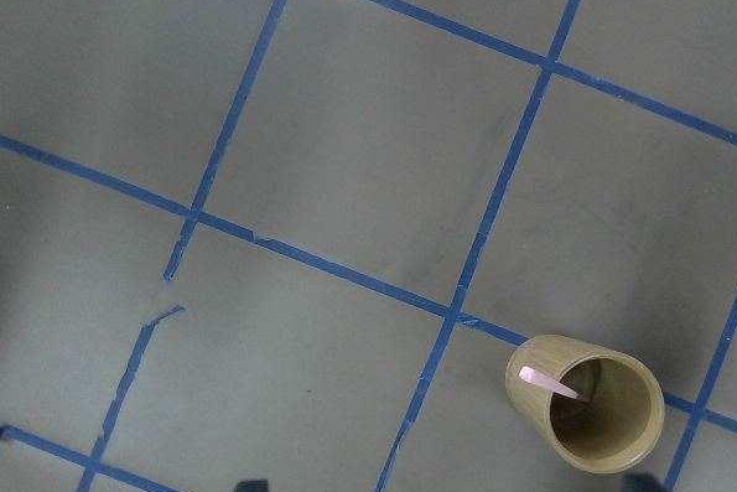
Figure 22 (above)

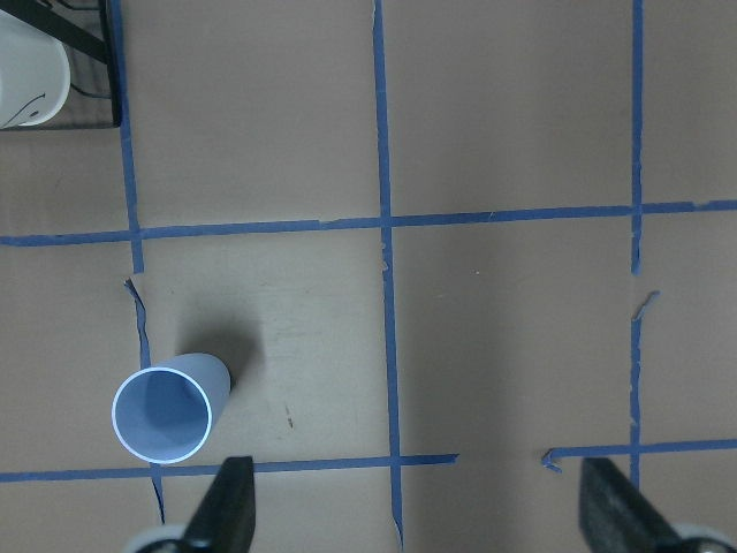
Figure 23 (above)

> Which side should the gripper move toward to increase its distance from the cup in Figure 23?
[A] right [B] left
A
